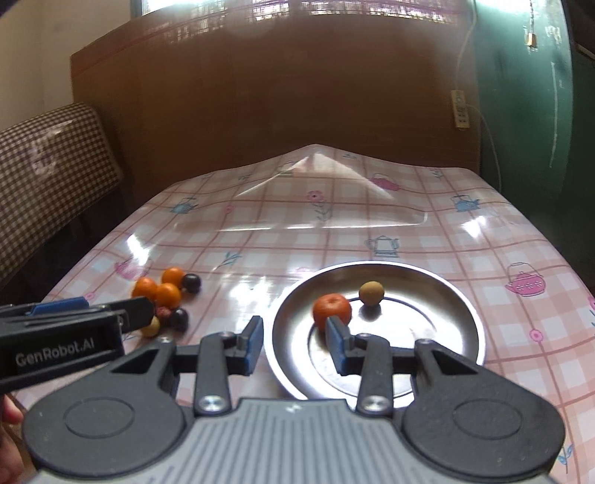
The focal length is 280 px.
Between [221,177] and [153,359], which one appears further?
[221,177]

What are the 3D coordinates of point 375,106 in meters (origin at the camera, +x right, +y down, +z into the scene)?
(0.264, -0.515, 0.817)

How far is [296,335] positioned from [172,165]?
996mm

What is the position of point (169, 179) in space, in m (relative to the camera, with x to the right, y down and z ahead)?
(-0.521, -0.322, 1.019)

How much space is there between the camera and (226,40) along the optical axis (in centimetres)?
74.0

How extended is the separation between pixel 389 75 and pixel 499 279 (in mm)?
806

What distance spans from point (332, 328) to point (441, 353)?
0.167ft

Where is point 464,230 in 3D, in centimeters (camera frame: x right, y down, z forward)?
(25.0, -4.2, 36.0)

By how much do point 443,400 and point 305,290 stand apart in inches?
8.82

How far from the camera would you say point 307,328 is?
0.254 metres

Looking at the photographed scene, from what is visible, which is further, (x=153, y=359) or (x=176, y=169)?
(x=176, y=169)

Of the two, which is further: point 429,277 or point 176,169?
point 176,169

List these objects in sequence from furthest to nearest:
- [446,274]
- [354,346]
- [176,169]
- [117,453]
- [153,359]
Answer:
[176,169]
[446,274]
[354,346]
[153,359]
[117,453]

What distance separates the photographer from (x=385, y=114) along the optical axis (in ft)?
2.702

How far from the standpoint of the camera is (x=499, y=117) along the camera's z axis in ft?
2.069

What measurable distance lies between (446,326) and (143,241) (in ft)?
1.490

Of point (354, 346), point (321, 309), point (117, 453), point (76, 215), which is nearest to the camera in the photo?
point (117, 453)

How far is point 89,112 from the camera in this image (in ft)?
2.478

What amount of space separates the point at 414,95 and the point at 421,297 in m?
0.828

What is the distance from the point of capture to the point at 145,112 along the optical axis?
34.42 inches

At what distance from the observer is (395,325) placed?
0.810ft

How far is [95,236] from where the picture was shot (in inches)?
43.39

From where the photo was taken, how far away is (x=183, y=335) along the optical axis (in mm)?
263
